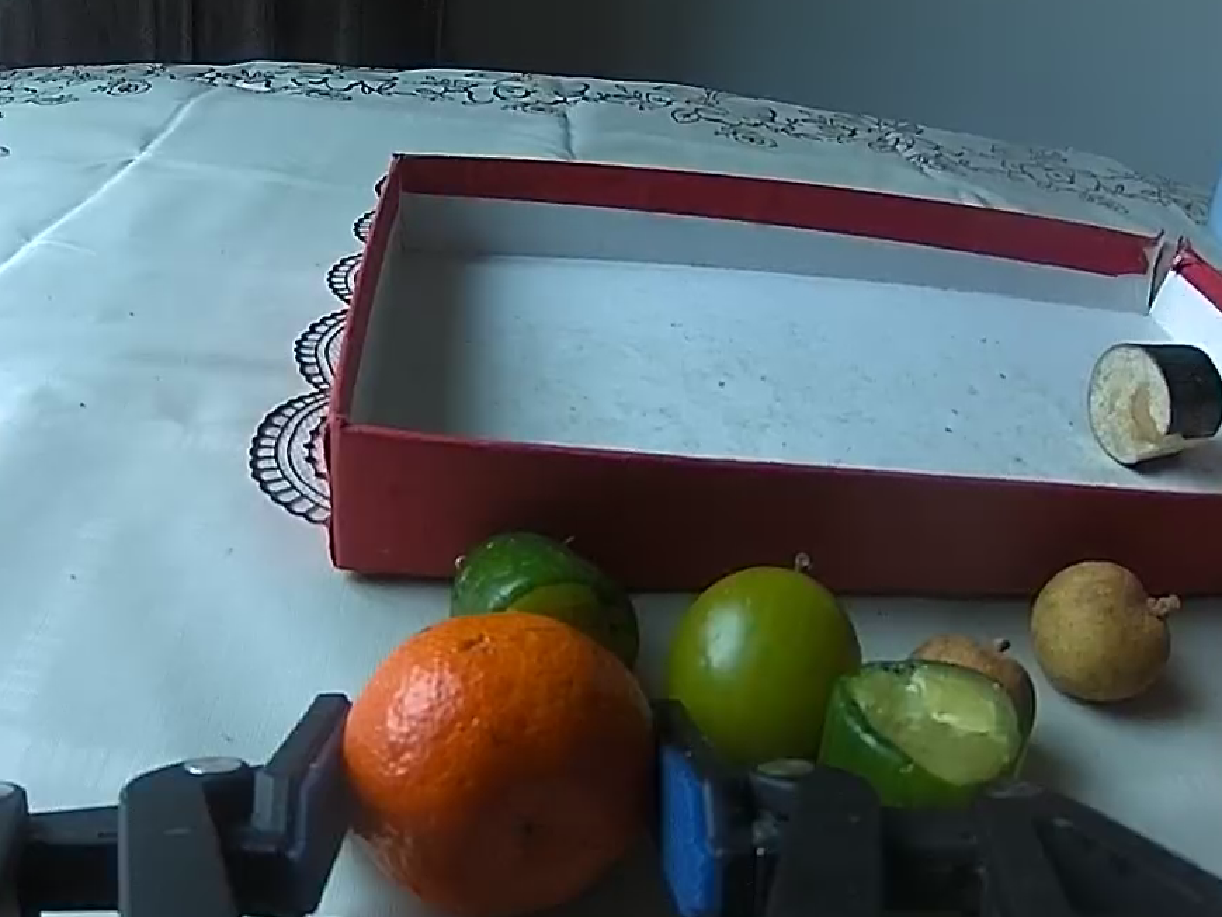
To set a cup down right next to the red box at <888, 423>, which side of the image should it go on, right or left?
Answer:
right
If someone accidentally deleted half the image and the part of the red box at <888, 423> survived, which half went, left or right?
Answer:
left
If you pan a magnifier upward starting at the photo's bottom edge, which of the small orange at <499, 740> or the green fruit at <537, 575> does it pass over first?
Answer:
the small orange
